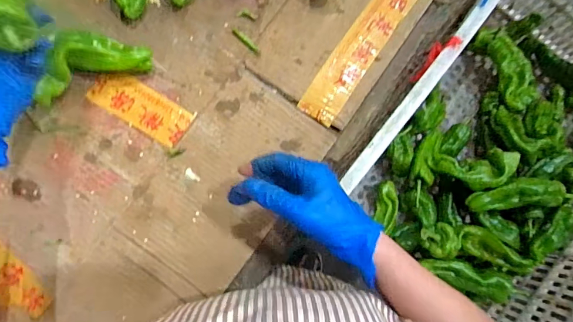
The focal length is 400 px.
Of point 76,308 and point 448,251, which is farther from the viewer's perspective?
point 448,251

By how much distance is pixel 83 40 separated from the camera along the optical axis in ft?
1.48

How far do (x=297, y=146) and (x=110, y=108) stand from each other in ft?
0.75

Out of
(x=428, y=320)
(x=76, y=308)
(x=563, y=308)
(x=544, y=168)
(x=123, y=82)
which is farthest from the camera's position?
(x=544, y=168)

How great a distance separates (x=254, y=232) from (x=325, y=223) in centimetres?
16.1

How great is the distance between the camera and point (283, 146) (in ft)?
1.62

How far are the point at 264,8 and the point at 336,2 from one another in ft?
0.31

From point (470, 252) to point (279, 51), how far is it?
0.45 metres

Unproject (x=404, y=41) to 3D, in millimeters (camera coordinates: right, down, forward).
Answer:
(155, -155, 518)

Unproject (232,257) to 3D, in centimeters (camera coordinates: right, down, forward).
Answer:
(-6.3, 11.5, 47.0)

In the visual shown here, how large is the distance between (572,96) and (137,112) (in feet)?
2.58

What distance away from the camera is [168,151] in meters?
0.49

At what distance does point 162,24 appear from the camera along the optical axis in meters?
0.52

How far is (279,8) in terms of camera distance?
527 millimetres

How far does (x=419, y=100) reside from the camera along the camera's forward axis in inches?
17.57

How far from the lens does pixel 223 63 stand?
0.51 metres

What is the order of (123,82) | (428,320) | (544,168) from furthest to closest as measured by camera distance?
(544,168) → (123,82) → (428,320)

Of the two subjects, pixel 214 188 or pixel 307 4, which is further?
pixel 307 4

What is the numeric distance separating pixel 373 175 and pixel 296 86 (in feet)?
1.00

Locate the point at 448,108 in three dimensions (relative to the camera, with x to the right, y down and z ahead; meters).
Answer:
(0.329, -0.106, 0.793)

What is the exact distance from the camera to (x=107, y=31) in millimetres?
515

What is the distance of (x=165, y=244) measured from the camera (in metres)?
0.47

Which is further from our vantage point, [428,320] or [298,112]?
[298,112]
